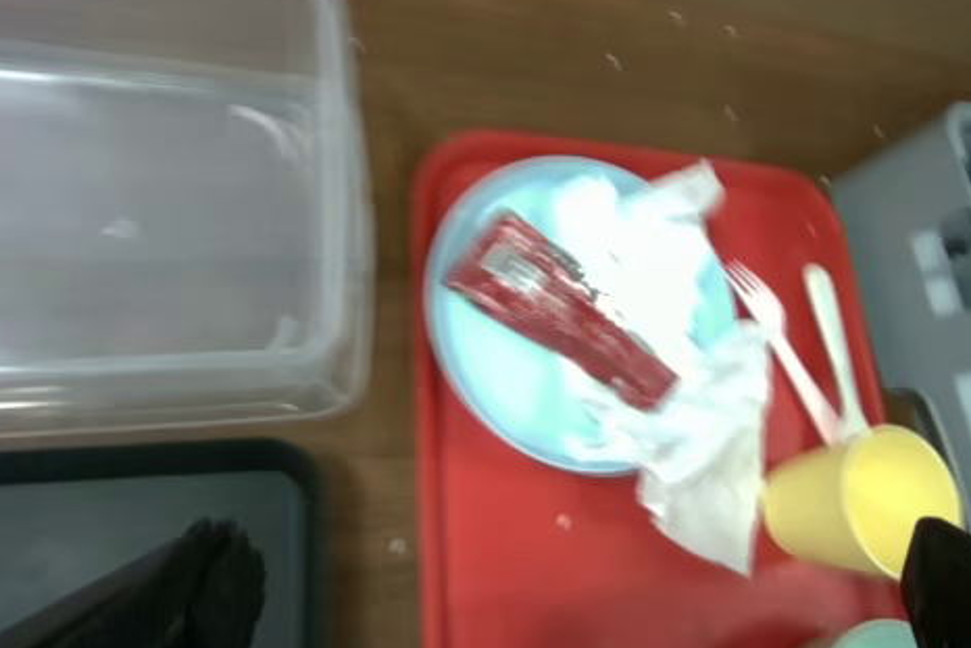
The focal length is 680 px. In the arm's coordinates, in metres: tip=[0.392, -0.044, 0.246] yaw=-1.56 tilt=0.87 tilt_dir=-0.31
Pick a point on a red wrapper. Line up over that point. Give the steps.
Red wrapper: pixel (519, 278)
Where the gripper would land: (392, 558)
Offset right in the picture ≈ 0.051 m
Offset up in the picture ≈ 0.143 m
Picture right, in the arm's axes = (cos(yaw), sin(yaw)) = (cos(-1.56), sin(-1.56)) = (0.011, -1.000)
Picture up, in the arm's axes = (-sin(yaw), cos(yaw)) = (1.000, 0.011)
Move = offset right × picture right + offset up × picture up = 0.051 × (0.011, -1.000) + 0.143 × (1.000, 0.011) = (0.144, -0.049) m
Target = tip + move = (0.392, -0.044) + (0.144, -0.049) = (0.536, -0.093) m
Length of the move = √(0.144² + (-0.049)²) = 0.152 m
Lined up before the move (within 0.02 m)? 0.152 ≥ 0.02, so no
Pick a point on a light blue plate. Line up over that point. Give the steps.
Light blue plate: pixel (505, 374)
Where the gripper would land: (392, 558)
Offset right in the picture ≈ 0.050 m
Offset up in the picture ≈ 0.095 m
Picture right, in the arm's axes = (cos(yaw), sin(yaw)) = (cos(-1.56), sin(-1.56)) = (0.011, -1.000)
Picture up, in the arm's axes = (-sin(yaw), cos(yaw)) = (1.000, 0.011)
Move = offset right × picture right + offset up × picture up = 0.050 × (0.011, -1.000) + 0.095 × (1.000, 0.011) = (0.096, -0.049) m
Target = tip + move = (0.392, -0.044) + (0.096, -0.049) = (0.488, -0.093) m
Length of the move = √(0.096² + (-0.049)²) = 0.108 m
Lined up before the move (within 0.02 m)? 0.108 ≥ 0.02, so no
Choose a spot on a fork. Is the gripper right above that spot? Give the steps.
Fork: pixel (763, 305)
Where the gripper would land: (392, 558)
Offset right in the picture ≈ 0.217 m
Offset up in the picture ≈ 0.157 m
Picture right, in the arm's axes = (cos(yaw), sin(yaw)) = (cos(-1.56), sin(-1.56)) = (0.011, -1.000)
Picture up, in the arm's axes = (-sin(yaw), cos(yaw)) = (1.000, 0.011)
Move = offset right × picture right + offset up × picture up = 0.217 × (0.011, -1.000) + 0.157 × (1.000, 0.011) = (0.159, -0.215) m
Target = tip + move = (0.392, -0.044) + (0.159, -0.215) = (0.551, -0.259) m
Length of the move = √(0.159² + (-0.215)²) = 0.267 m
Lined up (within 0.02 m)? 0.267 ≥ 0.02, so no
